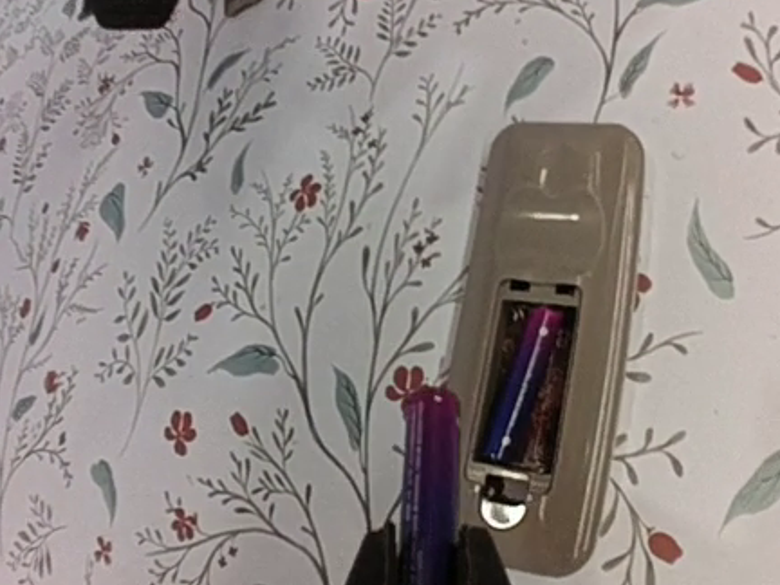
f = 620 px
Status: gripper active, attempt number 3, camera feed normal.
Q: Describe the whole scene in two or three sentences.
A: A beige remote control lies face down on a white surface patterned with leaves, stems and red flowers. Its battery compartment is open and has a purple and blue battery in it. A dark gripper at the bottom of the view holds another battery of similar colours next to the remote.
Q: What depth does the camera see the floral cloth at (123, 360) at? Use cm. No need to be exact.
A: 24 centimetres.
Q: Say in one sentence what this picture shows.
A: A gripper holds a battery beside a beige remote control with an open battery compartment on a floral-patterned surface.
Q: The remote control at (557, 253): how wide? Use cm. No need to be exact.
A: 5 centimetres.
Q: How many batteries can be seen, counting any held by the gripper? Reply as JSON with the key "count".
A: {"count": 2}
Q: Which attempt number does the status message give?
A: Attempt number 3
